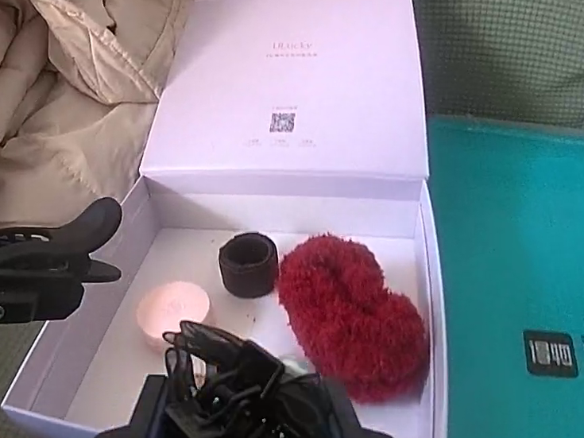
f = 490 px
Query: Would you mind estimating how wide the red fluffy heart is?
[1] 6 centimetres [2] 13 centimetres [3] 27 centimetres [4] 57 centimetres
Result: 1
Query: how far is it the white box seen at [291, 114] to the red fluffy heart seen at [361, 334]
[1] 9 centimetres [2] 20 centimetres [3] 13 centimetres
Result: 2
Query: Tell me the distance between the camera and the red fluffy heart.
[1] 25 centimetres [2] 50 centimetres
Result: 1
